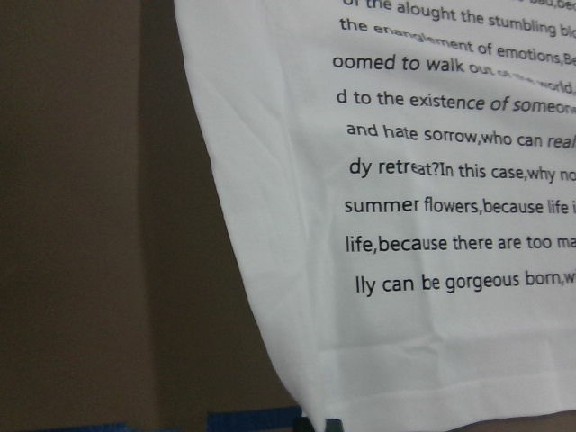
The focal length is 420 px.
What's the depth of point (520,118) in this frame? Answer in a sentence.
It's roughly 27.5 cm from the lens.
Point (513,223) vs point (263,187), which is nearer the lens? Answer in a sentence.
The closer one is point (263,187).
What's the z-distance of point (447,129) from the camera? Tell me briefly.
About 26.4 cm from the camera.
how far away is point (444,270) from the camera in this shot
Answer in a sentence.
I'd estimate 24.6 cm.
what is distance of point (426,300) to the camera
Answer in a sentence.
I'd estimate 24.0 cm.
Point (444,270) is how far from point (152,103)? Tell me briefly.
Just about 18.9 cm.
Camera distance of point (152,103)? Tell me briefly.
Approximately 22.4 cm.
